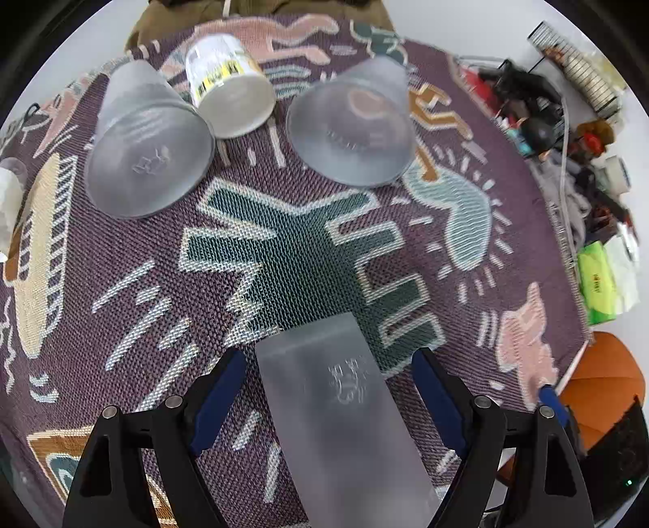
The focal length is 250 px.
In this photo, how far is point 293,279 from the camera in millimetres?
157

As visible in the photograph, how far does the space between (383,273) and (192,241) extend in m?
0.133

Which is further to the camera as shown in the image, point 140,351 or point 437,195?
point 437,195

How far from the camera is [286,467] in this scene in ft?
0.425

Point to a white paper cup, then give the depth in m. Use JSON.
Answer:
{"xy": [227, 85], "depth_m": 0.116}

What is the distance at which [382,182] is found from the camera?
6.47 inches

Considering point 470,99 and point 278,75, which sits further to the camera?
point 470,99

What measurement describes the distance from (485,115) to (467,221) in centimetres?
25.4

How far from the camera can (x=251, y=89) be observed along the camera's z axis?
12.9cm

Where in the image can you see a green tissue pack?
(596, 284)

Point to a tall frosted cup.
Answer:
[345, 414]

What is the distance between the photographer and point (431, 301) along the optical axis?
0.177 m

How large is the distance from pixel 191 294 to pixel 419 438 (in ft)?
0.625

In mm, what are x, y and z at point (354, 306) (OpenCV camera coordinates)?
(18, 16, 162)

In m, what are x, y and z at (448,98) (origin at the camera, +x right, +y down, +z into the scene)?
(0.177, -0.266, 0.258)

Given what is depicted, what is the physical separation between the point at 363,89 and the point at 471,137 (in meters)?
0.235

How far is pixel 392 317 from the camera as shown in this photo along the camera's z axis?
167mm

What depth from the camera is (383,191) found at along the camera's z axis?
0.189m

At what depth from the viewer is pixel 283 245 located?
16.0 cm

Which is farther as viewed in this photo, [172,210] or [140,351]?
[172,210]
